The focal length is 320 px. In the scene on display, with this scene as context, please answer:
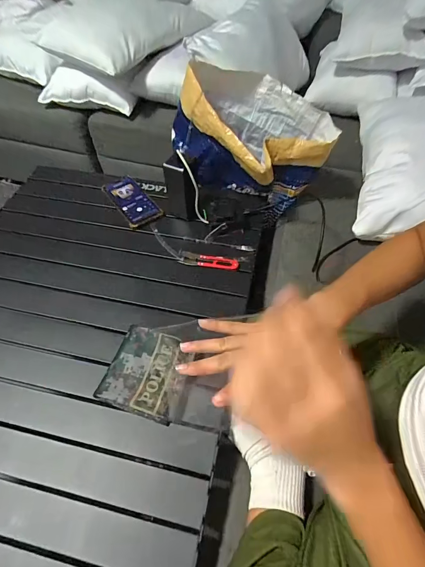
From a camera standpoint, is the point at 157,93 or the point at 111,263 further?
the point at 157,93

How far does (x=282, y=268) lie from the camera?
2.237 feet

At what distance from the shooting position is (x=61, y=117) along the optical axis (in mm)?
1122

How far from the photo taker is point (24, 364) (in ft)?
1.701

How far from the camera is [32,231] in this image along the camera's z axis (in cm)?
69.0

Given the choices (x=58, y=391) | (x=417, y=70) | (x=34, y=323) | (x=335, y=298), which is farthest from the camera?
(x=417, y=70)

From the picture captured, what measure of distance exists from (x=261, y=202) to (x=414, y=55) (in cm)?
58.8

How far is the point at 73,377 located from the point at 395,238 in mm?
505

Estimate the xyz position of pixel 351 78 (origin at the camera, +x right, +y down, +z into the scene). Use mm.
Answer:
(399, -586, 919)

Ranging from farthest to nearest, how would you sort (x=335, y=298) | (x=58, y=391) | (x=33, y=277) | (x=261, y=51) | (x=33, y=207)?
(x=261, y=51) > (x=33, y=207) > (x=33, y=277) > (x=58, y=391) > (x=335, y=298)

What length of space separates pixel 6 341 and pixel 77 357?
129 millimetres

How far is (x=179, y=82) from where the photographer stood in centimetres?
102.6

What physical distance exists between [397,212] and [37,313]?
72.8 centimetres

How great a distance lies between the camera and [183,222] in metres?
0.694

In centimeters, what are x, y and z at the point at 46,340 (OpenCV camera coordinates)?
(-28.1, 9.6, 54.1)

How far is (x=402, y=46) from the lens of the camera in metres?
0.832

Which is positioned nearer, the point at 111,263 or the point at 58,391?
the point at 58,391

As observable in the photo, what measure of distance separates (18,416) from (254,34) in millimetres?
1102

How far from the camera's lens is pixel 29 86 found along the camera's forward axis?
1158 mm

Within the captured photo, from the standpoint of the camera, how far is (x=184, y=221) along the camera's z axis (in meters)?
0.695

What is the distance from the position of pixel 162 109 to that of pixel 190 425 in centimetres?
97.4

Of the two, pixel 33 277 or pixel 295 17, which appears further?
pixel 295 17

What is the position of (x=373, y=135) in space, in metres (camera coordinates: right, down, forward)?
(0.394, -0.361, 0.785)
